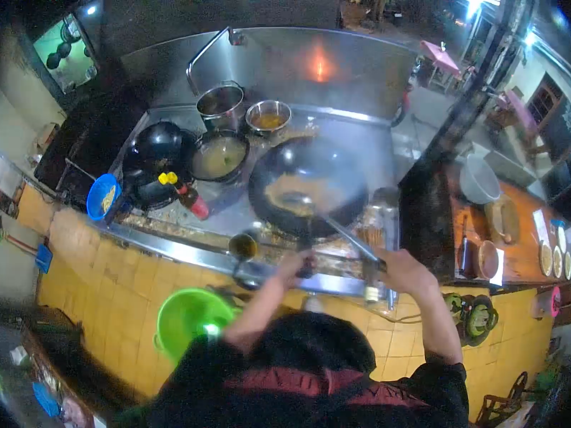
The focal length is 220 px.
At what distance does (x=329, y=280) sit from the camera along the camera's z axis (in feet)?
2.529

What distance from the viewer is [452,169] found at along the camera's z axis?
27.57 inches

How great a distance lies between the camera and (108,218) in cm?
74.9

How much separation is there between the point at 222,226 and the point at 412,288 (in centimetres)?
68.0

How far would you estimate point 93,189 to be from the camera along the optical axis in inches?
29.75

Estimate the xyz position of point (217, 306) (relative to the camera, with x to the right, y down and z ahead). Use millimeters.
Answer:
(-264, 366, 785)

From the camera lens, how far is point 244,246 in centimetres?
70.0

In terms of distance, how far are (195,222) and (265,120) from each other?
21.25 inches

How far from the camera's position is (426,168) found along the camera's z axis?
2.667ft

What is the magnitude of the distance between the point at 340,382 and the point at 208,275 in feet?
4.118

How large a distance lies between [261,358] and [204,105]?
3.320ft

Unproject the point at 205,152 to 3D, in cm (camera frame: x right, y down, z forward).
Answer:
(-34.1, -26.2, 87.2)

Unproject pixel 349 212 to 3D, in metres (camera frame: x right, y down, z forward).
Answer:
(0.213, -0.006, 0.712)

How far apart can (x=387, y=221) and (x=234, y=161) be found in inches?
26.36

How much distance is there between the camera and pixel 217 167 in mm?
869

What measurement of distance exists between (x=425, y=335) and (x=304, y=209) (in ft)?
1.652

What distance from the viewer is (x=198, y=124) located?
2.982ft

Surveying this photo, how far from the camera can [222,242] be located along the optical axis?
81.3cm
